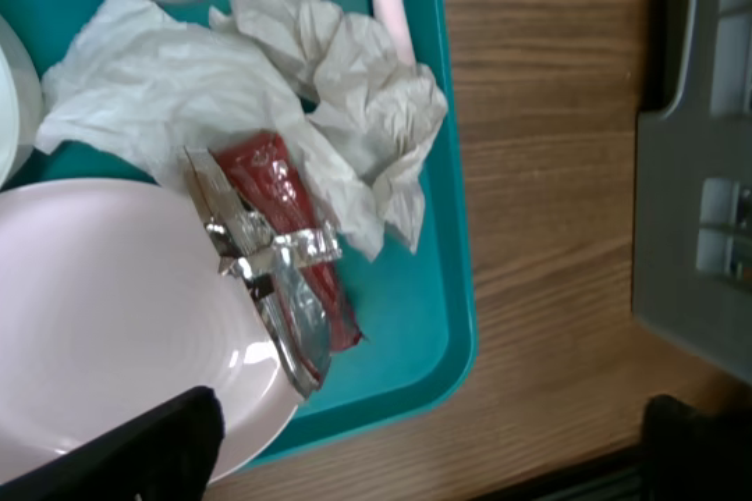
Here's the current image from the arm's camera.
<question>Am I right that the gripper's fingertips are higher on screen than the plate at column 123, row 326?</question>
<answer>no</answer>
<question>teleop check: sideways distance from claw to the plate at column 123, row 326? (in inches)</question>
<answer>6.6in left</answer>
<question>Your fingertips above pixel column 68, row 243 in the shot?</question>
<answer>no</answer>
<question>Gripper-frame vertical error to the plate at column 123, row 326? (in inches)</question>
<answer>2.8in down</answer>
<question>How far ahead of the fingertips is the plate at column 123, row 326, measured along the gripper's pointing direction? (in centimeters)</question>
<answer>~12.8cm</answer>
